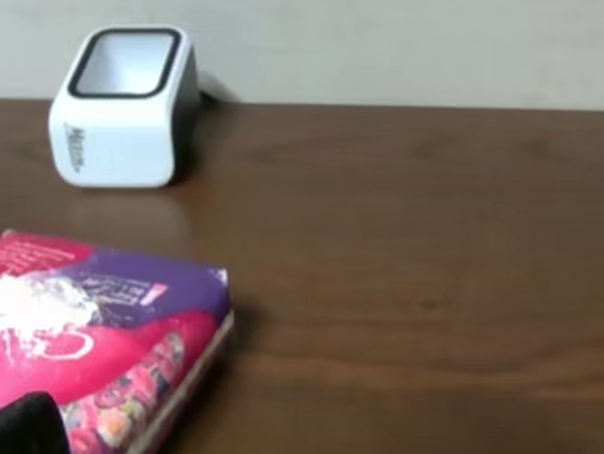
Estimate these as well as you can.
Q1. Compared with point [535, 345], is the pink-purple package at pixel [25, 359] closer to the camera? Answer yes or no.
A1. yes

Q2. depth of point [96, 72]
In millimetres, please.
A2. ~512 mm

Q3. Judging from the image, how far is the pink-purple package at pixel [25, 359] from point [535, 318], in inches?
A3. ~9.8 in

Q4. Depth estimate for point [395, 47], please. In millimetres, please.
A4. ~581 mm

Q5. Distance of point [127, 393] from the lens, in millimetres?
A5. ~263 mm

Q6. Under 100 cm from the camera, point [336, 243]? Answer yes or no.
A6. yes

